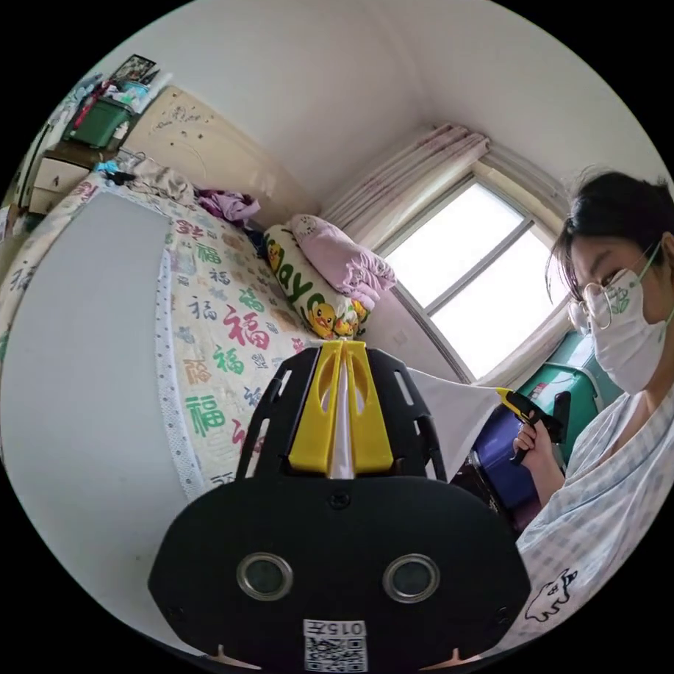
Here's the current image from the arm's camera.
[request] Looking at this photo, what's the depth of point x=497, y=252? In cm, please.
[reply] Somewhere near 138.4 centimeters.
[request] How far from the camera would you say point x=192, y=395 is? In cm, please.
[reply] Around 46.3 centimeters.
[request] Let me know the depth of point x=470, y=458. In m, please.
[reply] Estimated at 0.783 meters.
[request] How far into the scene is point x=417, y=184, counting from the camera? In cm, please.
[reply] I'd estimate 148.7 centimeters.
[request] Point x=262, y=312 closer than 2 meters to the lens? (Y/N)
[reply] Y
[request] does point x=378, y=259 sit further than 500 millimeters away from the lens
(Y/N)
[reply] Y
